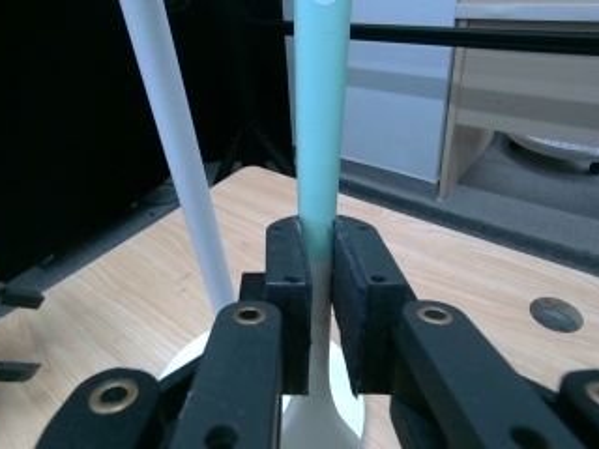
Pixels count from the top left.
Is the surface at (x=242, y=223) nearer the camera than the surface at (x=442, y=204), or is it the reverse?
The surface at (x=242, y=223)
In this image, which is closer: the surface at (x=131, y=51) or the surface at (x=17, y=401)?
The surface at (x=17, y=401)
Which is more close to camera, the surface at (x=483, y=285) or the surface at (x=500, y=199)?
The surface at (x=483, y=285)
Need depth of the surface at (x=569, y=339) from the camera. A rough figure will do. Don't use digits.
Forty-three centimetres
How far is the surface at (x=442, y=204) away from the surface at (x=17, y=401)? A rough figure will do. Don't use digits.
One hundred fifty-eight centimetres
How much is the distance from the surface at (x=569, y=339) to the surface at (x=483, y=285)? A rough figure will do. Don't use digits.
Ten centimetres
